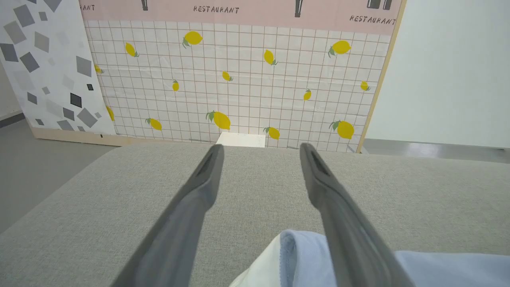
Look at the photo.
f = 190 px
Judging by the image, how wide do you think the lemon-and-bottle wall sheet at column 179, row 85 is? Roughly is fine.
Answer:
approximately 46 centimetres
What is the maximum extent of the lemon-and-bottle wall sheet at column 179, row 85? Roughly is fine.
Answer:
approximately 124 centimetres
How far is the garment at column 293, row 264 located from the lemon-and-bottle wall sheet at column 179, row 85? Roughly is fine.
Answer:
approximately 85 centimetres
